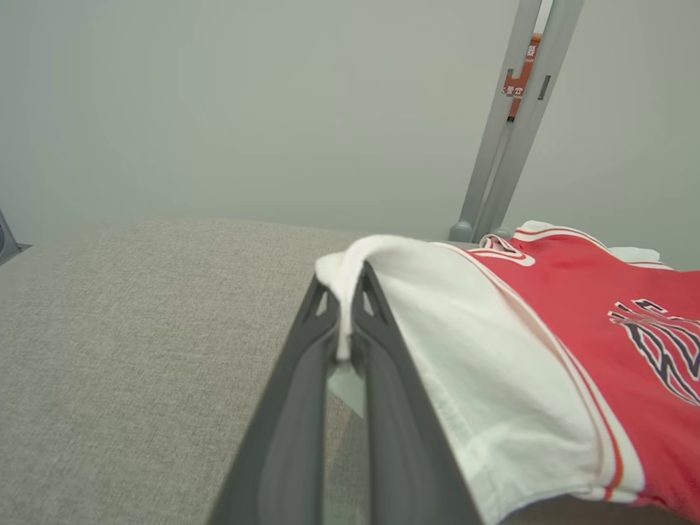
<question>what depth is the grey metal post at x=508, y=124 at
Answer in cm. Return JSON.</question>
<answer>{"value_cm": 57.9}</answer>
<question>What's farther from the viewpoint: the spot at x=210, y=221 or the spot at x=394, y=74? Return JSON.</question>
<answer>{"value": "spot at x=394, y=74"}</answer>
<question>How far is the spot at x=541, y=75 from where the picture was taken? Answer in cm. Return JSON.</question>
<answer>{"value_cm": 53.0}</answer>
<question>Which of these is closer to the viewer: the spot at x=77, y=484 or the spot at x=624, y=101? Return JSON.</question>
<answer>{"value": "spot at x=77, y=484"}</answer>
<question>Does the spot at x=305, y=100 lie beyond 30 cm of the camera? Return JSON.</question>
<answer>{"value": true}</answer>
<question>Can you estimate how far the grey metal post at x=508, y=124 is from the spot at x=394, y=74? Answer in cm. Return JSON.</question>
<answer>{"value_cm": 20.2}</answer>
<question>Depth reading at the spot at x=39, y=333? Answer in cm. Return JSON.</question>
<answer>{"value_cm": 22.5}</answer>
